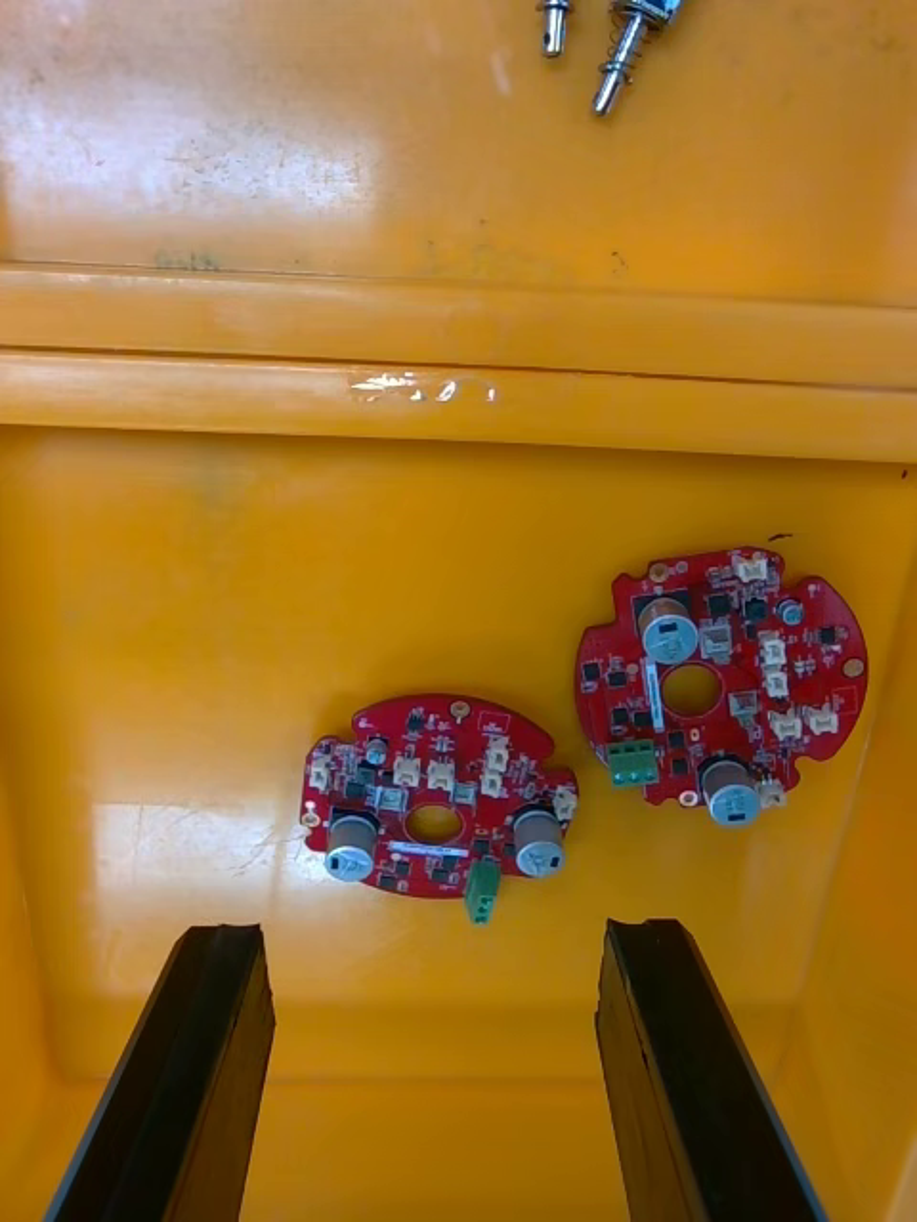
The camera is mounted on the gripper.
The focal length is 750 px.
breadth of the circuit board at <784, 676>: 8.4 cm
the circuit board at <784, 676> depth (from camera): 23.3 cm
